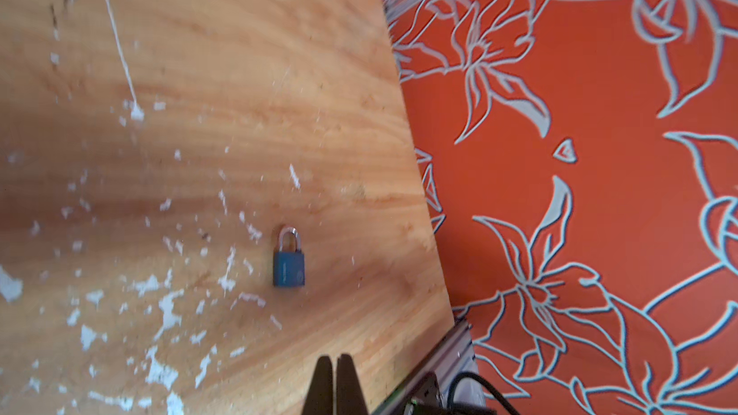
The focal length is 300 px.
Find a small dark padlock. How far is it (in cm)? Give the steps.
Pixel: (287, 260)
Edges: (289, 226), (289, 287)
Span in the image = 287 − 226 = 61 px
Actual span ≈ 6.6 cm
Depth = focal length × actual span ÷ span in the image = 300 × 6.6 ÷ 61 = 32.5 cm
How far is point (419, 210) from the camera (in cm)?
61.9
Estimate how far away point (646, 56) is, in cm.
48.7
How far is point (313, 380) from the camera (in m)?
0.079
